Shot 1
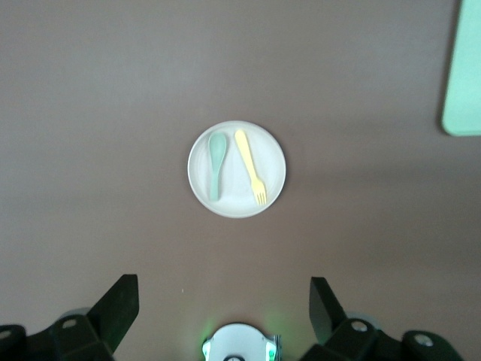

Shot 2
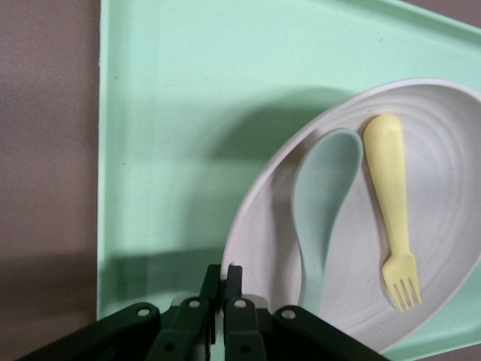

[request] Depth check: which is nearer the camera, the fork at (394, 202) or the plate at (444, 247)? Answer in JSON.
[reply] {"answer": "fork"}
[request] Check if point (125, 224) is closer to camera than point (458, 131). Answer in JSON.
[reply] {"answer": true}
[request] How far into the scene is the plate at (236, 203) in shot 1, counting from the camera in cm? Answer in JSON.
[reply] {"answer_cm": 62.9}
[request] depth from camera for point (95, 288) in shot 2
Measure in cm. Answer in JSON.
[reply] {"answer_cm": 15.3}
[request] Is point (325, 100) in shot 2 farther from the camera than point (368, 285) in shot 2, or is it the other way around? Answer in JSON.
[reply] {"answer": "point (368, 285) in shot 2"}
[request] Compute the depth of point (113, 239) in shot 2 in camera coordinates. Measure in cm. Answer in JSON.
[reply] {"answer_cm": 14.4}
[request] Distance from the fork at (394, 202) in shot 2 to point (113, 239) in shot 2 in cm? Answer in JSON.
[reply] {"answer_cm": 16.5}
